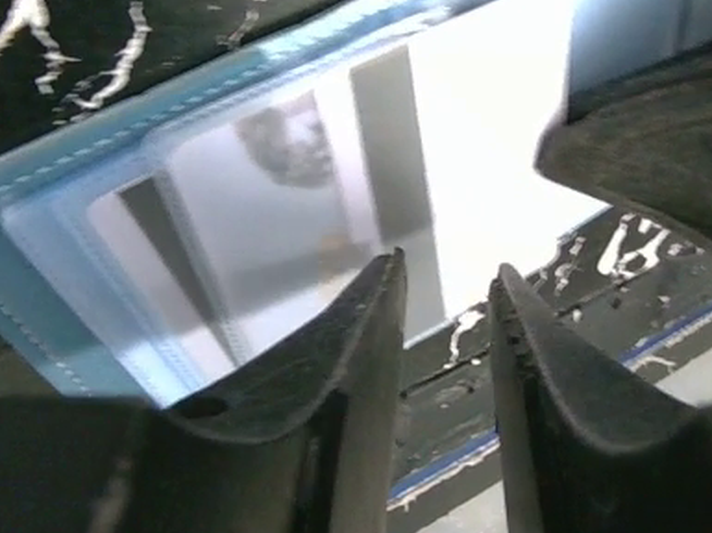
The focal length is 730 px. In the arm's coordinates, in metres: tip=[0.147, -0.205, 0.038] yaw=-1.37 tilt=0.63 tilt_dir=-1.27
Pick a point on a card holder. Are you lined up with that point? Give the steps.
Card holder: pixel (4, 232)
Going straight down, the gripper lands at: (409, 229)
Offset right in the picture ~ -0.065 m
Offset up in the picture ~ 0.037 m
Picture right, in the arm's axes = (cos(yaw), sin(yaw)) = (cos(-1.37), sin(-1.37)) = (0.199, -0.980)
Picture up, in the arm's axes = (-sin(yaw), cos(yaw)) = (0.980, 0.199)
Move = offset right * picture right + offset up * picture up = -0.065 * (0.199, -0.980) + 0.037 * (0.980, 0.199) = (0.023, 0.071) m
Target = tip + move = (0.147, -0.205) + (0.023, 0.071) = (0.170, -0.134) m
Length of the move = sqrt(0.023**2 + 0.071**2) = 0.075 m
Lined up (within 0.02 m)? 0.075 >= 0.02, so no
